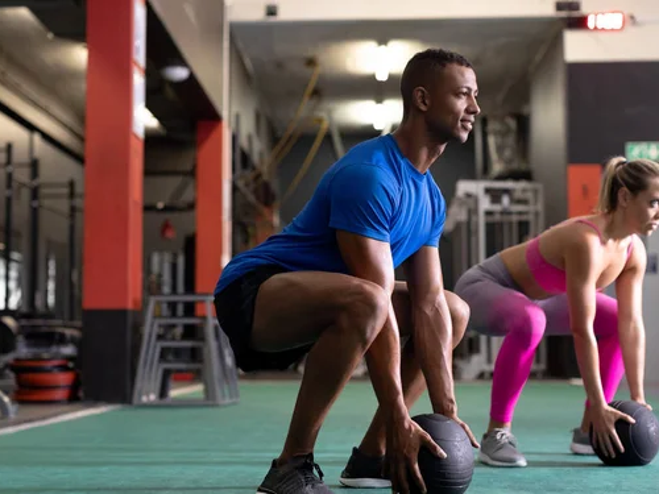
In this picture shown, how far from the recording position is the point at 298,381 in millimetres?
7814

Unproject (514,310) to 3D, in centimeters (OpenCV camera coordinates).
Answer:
(54, 19, 265)

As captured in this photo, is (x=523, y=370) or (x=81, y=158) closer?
(x=523, y=370)

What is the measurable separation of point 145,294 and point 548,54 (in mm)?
5076

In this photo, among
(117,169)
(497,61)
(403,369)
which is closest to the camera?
(403,369)

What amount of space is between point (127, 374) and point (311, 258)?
3.24 meters

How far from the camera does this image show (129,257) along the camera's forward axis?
16.1ft

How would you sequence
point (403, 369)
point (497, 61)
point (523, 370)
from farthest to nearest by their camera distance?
point (497, 61), point (523, 370), point (403, 369)

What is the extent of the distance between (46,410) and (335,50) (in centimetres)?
591

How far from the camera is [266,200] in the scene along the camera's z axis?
10.5m

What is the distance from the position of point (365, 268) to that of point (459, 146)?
1182 centimetres

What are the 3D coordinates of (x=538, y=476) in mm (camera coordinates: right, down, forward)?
(546, 599, 2366)

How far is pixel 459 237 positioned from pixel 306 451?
7.31m

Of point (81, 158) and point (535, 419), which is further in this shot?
point (81, 158)

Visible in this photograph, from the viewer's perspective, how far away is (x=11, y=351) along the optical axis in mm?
6695

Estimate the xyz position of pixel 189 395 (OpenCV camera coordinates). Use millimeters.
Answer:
(-942, 999, 6048)

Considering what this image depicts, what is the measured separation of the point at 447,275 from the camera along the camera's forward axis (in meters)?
12.0

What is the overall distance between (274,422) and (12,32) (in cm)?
643

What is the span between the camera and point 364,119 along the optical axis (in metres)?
12.4

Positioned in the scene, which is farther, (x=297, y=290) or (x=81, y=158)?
(x=81, y=158)

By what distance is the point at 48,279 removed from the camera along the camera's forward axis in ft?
34.9

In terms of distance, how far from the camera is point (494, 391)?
8.91ft

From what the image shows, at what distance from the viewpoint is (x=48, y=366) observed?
4823mm
